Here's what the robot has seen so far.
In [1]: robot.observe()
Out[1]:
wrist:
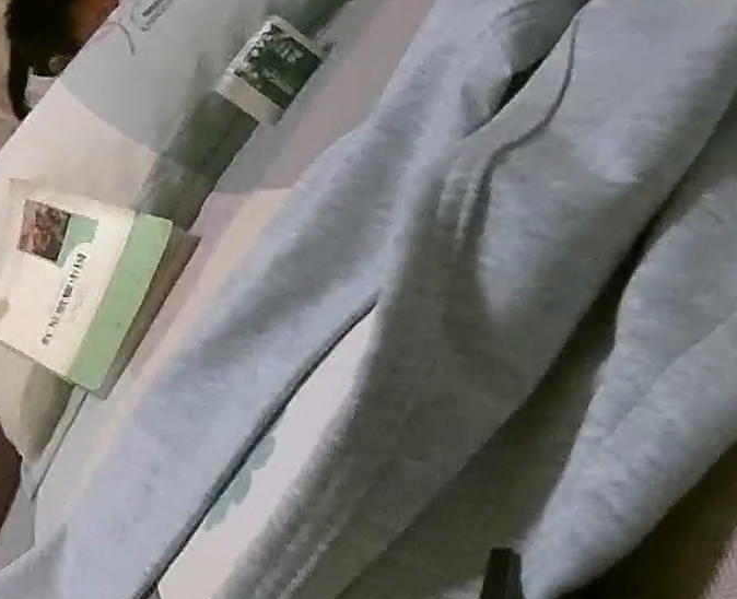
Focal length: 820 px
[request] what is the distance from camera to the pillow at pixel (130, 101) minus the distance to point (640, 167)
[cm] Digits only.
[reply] 63.3
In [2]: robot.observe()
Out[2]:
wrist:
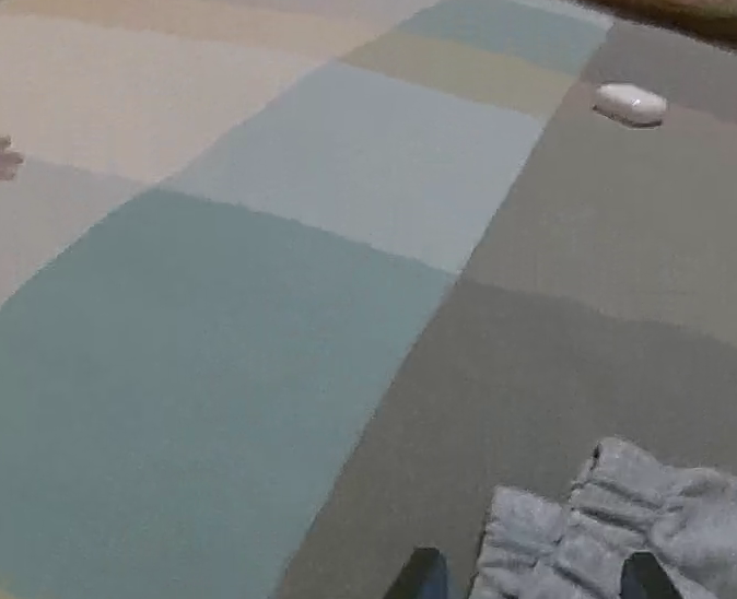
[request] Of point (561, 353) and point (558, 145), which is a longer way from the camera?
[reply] point (558, 145)
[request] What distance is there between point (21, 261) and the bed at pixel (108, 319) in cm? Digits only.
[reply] 7.0
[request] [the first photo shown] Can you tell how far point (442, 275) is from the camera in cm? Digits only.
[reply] 16.8
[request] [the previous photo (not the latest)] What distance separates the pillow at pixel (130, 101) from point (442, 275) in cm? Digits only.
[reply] 71.5
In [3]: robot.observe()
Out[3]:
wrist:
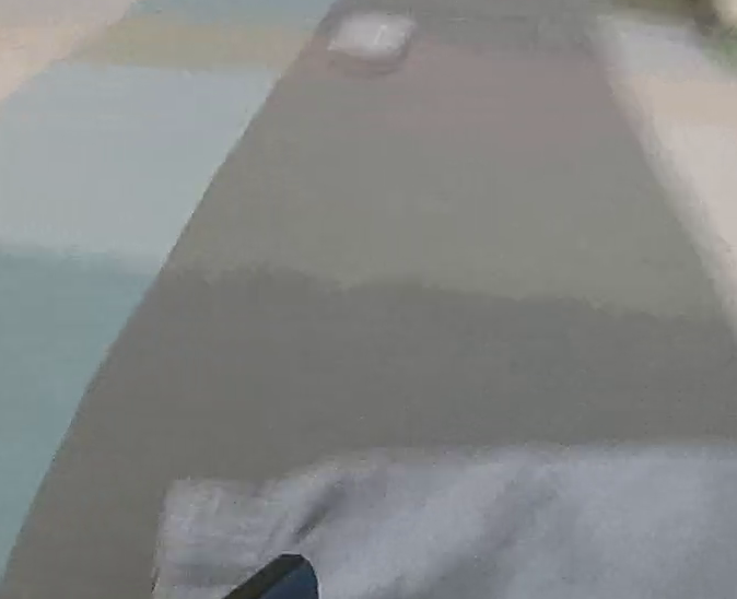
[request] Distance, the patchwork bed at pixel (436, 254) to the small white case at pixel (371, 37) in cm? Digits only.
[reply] 30.1
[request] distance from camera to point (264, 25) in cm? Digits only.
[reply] 63.6
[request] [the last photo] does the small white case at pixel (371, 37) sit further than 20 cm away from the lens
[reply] Yep
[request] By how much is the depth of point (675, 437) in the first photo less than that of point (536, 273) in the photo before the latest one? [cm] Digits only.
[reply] 25.6
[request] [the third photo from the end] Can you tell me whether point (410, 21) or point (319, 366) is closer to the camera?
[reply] point (319, 366)
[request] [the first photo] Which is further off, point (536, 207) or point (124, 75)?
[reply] point (124, 75)
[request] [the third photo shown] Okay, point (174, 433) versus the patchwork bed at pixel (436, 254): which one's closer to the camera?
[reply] point (174, 433)
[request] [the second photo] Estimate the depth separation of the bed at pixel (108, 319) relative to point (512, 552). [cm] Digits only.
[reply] 11.4
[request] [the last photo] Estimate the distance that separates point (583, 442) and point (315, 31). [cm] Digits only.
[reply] 47.4
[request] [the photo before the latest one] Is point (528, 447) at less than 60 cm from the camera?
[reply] Yep
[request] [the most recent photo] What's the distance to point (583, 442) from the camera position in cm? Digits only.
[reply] 24.3
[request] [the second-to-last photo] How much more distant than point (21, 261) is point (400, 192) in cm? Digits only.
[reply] 8.2
